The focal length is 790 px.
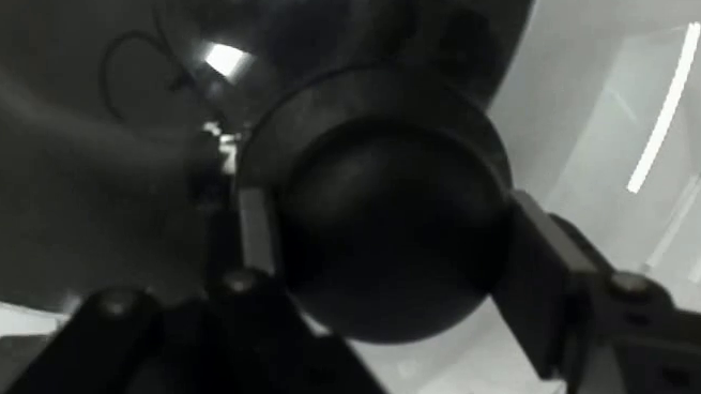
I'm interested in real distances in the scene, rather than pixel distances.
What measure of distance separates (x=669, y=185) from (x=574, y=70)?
0.069 m

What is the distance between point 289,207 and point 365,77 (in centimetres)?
3.5

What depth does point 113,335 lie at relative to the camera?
10.7cm

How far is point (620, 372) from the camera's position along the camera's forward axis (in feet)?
0.346

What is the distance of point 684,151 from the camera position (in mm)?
356

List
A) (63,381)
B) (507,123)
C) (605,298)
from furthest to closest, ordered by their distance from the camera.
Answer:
(507,123) > (605,298) > (63,381)

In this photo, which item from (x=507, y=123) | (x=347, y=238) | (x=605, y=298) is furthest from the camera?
(x=507, y=123)

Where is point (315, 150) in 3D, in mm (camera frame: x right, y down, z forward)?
(-7, -9, 156)

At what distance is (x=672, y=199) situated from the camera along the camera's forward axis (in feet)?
1.193

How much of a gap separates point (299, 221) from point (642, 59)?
0.232 metres

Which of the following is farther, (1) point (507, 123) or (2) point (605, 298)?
(1) point (507, 123)

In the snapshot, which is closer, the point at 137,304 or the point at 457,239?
the point at 137,304

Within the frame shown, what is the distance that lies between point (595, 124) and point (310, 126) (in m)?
0.215

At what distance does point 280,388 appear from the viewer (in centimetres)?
9.7

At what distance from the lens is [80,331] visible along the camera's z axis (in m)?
0.108

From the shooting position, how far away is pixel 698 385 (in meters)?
0.105

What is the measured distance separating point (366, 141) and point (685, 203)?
253 millimetres

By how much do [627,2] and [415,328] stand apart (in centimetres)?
21.9

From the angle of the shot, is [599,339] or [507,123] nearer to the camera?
[599,339]

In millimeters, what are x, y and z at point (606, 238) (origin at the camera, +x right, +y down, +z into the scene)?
(111, 17, 367)

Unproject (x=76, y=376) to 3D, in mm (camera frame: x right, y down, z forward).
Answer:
(-35, 23, 99)

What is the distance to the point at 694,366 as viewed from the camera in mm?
108

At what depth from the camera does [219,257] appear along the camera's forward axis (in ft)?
0.469
